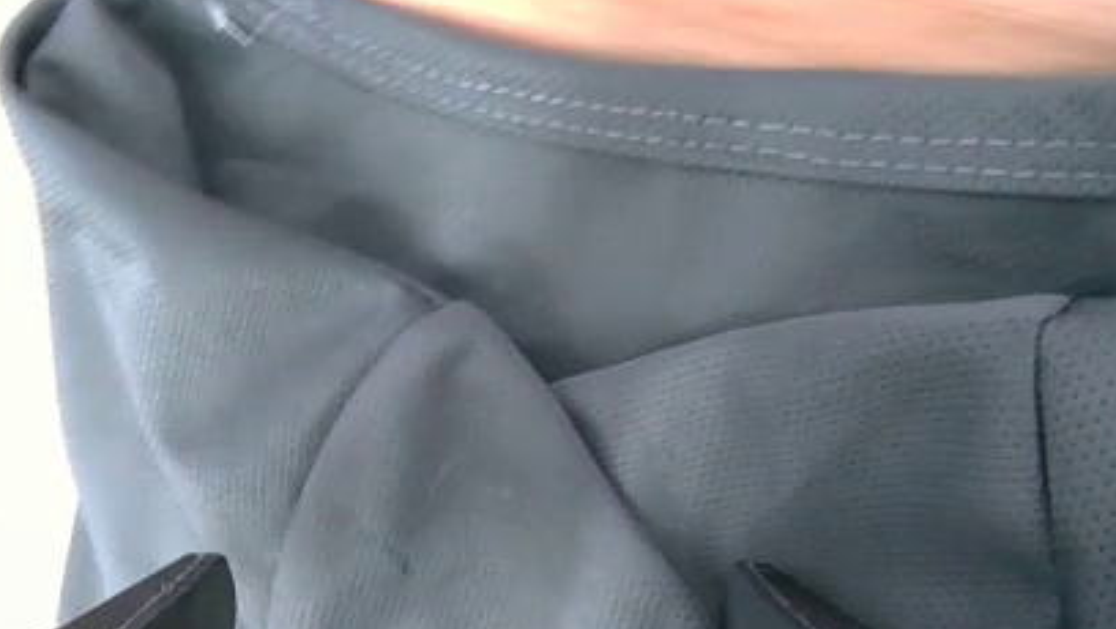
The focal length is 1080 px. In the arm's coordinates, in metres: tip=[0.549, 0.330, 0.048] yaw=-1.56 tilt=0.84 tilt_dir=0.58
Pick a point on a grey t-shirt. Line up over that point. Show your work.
Grey t-shirt: pixel (490, 340)
Spot straight below the gripper: (508, 552)
Error right in the picture ~ -0.006 m
Error up in the picture ~ 0.031 m
Picture right, in the arm's axes = (cos(yaw), sin(yaw)) = (cos(-1.56), sin(-1.56)) = (0.011, -1.000)
Picture up, in the arm's axes = (-sin(yaw), cos(yaw)) = (1.000, 0.011)
Move = error right * picture right + error up * picture up = -0.006 * (0.011, -1.000) + 0.031 * (1.000, 0.011) = (0.031, 0.006) m
New position = tip + move = (0.549, 0.330) + (0.031, 0.006) = (0.580, 0.336) m
Length of the move = sqrt(0.031**2 + 0.006**2) = 0.032 m
Lined up before the move (within 0.02 m)? 0.032 >= 0.02, so no
